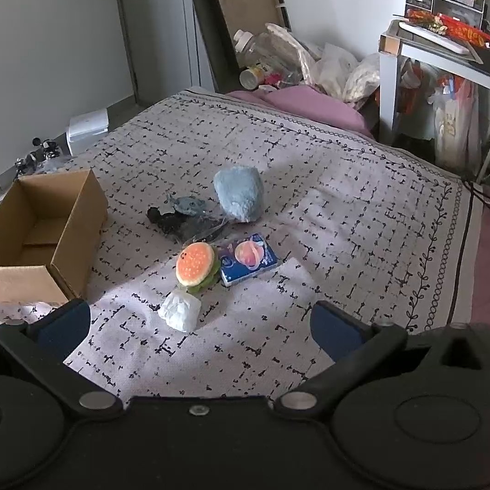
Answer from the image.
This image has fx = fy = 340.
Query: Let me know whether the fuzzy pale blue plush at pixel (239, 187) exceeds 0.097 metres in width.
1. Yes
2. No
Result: 2. No
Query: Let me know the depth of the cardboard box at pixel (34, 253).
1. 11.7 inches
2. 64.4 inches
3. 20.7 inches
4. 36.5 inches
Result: 3. 20.7 inches
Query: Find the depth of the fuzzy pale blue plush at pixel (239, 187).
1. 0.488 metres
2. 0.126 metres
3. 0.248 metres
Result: 1. 0.488 metres
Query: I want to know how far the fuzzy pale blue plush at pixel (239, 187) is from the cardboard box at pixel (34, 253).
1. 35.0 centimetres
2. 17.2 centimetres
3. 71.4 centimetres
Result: 1. 35.0 centimetres
